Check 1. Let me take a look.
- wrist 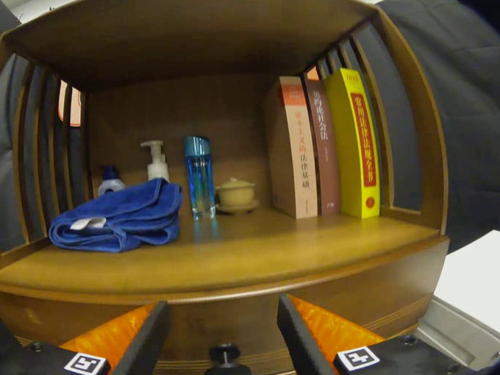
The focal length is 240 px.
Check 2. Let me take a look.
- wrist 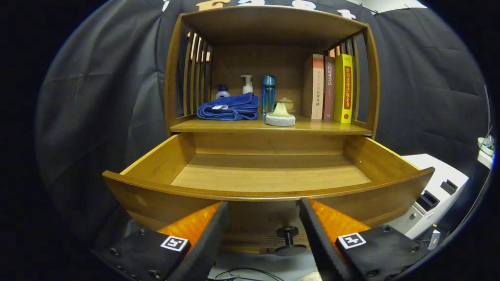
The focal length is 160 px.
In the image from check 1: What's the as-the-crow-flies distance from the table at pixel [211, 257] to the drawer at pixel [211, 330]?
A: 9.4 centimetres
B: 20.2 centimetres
A: 9.4 centimetres
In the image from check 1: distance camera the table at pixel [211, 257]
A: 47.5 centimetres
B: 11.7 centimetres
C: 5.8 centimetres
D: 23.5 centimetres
D: 23.5 centimetres
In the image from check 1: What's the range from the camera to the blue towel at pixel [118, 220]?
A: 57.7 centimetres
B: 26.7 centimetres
B: 26.7 centimetres
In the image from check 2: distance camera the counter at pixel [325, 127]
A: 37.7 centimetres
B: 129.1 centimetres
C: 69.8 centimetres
A: 37.7 centimetres
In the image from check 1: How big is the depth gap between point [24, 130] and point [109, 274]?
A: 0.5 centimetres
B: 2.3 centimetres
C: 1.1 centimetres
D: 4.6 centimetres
D: 4.6 centimetres
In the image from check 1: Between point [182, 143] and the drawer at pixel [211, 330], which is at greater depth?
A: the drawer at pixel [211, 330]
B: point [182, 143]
B: point [182, 143]
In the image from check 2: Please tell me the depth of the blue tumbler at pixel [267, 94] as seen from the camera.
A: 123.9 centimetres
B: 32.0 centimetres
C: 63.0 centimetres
C: 63.0 centimetres
